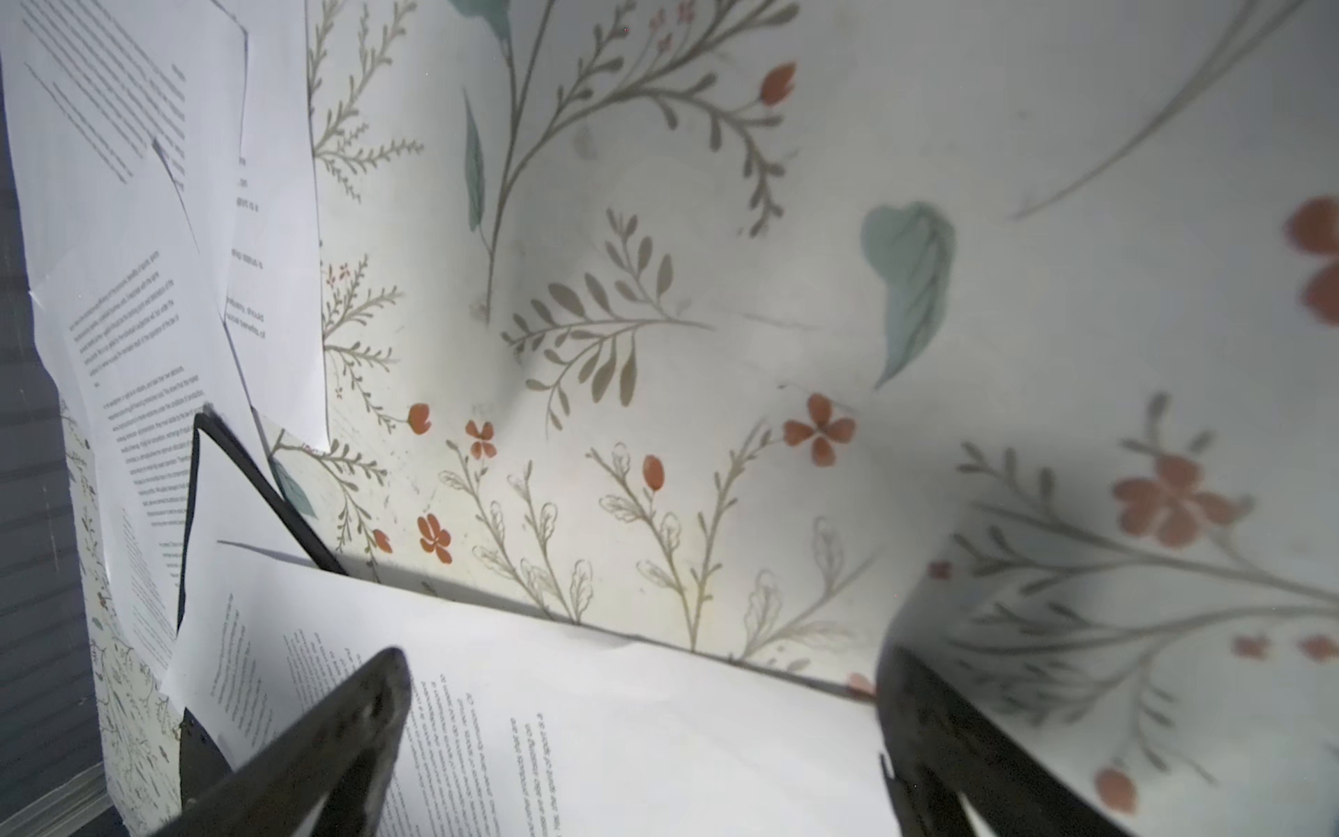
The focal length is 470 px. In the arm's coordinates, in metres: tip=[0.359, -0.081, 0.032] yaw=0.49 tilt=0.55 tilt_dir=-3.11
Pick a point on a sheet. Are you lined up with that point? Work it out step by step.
Sheet: pixel (123, 306)
Spot straight below the gripper: (688, 607)
Error right in the image ~ -0.305 m
Error up in the image ~ 0.062 m
Image right, in the arm's axes = (cos(yaw), sin(yaw)) = (cos(0.49), sin(0.49)) = (0.882, 0.471)
Image up, in the arm's axes = (-sin(yaw), cos(yaw)) = (-0.471, 0.882)
Move = error right * image right + error up * image up = -0.305 * (0.882, 0.471) + 0.062 * (-0.471, 0.882) = (-0.298, -0.089) m
New position = tip + move = (0.359, -0.081) + (-0.298, -0.089) = (0.061, -0.170) m
Length of the move = sqrt((-0.298)**2 + (-0.089)**2) = 0.311 m
Lined up (within 0.02 m)? 0.311 >= 0.02, so no
